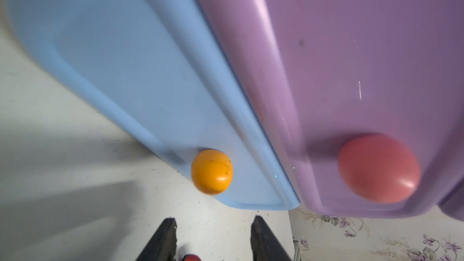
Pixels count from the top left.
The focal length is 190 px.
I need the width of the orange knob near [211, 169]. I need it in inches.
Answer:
0.9in
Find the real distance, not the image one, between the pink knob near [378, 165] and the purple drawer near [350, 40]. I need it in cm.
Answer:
4.2cm
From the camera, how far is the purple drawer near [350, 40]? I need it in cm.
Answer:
5.0cm
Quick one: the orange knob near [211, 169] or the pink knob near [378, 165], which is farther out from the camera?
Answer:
The orange knob
